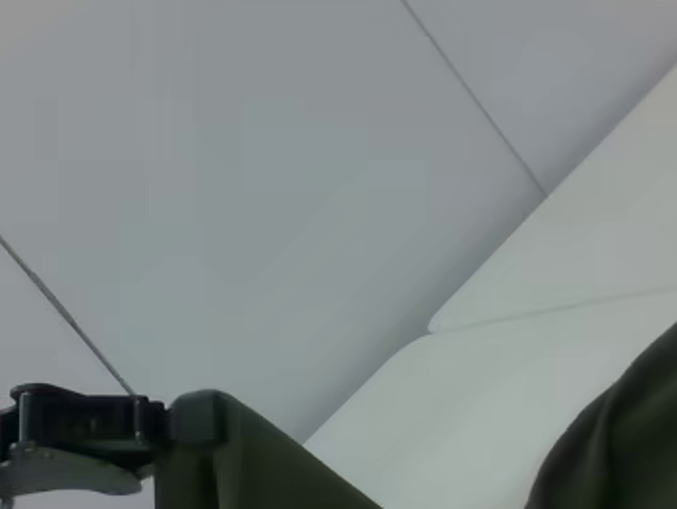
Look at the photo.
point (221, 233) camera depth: 88.2 centimetres.
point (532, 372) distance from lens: 69.4 centimetres.
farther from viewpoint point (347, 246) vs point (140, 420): Point (347, 246).
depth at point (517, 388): 69.0 centimetres.
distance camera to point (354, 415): 85.8 centimetres.
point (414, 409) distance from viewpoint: 78.1 centimetres.
